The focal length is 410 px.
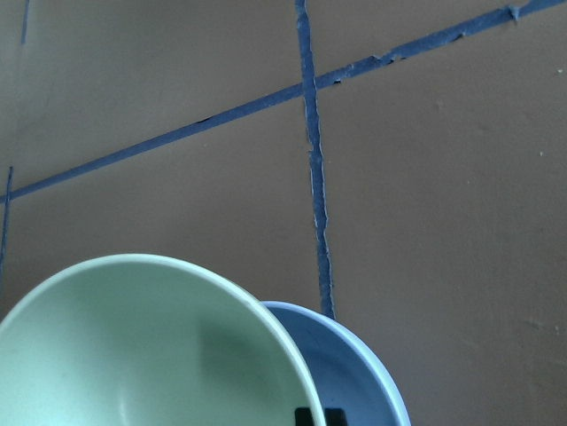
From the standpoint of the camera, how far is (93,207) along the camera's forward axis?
397 mm

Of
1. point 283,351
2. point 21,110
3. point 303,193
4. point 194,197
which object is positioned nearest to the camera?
point 283,351

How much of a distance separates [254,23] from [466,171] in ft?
0.671

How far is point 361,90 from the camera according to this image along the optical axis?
10.55 inches

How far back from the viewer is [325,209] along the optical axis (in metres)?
0.267

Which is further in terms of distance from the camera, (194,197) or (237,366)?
(194,197)

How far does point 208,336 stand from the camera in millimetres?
188

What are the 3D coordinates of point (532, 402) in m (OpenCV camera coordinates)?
(0.118, 0.091, 0.195)

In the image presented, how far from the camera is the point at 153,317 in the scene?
0.614 feet

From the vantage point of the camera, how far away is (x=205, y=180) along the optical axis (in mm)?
327

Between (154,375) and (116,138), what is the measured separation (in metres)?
0.271

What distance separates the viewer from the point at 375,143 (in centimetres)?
25.7

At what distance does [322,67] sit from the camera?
287mm

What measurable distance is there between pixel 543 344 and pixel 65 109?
1.584 ft

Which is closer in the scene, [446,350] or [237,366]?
[237,366]

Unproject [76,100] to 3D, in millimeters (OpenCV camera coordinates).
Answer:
(-226, -120, 445)

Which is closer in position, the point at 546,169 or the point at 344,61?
the point at 546,169

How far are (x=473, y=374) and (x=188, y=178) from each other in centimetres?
24.4

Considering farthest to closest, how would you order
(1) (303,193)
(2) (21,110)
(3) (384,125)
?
1. (2) (21,110)
2. (1) (303,193)
3. (3) (384,125)

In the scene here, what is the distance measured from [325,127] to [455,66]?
0.086 metres

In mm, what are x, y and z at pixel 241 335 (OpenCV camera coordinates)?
(-19, 55, 183)

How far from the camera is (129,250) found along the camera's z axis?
1.179ft

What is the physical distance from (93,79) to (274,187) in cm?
27.1
